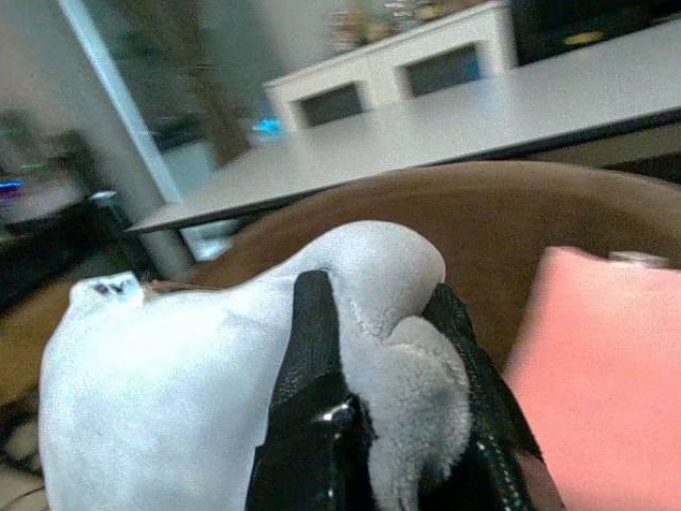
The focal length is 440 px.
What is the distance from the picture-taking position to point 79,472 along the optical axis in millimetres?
112

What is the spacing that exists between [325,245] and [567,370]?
363 mm

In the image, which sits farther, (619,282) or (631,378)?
(619,282)

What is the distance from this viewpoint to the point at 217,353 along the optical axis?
10.1 centimetres

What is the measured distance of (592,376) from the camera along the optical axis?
0.35 m

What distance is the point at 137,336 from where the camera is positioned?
0.393ft

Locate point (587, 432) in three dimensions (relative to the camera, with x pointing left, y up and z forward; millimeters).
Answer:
(-195, -139, 341)

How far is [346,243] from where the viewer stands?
0.09m

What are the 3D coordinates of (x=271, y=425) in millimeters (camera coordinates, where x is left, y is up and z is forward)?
(10, -24, 62)

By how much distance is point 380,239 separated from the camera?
8.4 cm

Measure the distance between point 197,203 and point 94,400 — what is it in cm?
91.7

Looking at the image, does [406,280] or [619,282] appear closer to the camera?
[406,280]

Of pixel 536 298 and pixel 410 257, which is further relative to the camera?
pixel 536 298

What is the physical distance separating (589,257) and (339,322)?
50.2 centimetres

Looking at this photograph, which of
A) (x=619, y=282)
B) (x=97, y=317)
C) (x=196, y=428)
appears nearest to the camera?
(x=196, y=428)

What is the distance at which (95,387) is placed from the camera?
115 millimetres

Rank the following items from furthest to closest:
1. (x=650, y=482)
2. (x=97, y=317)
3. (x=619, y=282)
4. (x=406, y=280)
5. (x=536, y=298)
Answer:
(x=536, y=298) → (x=619, y=282) → (x=650, y=482) → (x=97, y=317) → (x=406, y=280)

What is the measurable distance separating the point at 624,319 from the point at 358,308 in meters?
0.38

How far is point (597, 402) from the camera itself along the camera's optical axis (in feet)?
1.12

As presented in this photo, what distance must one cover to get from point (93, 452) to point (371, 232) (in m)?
0.09

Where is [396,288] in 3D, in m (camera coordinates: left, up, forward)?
(-0.009, -0.006, 0.074)

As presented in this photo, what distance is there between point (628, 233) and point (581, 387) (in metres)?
0.20

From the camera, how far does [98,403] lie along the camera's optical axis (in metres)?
0.11
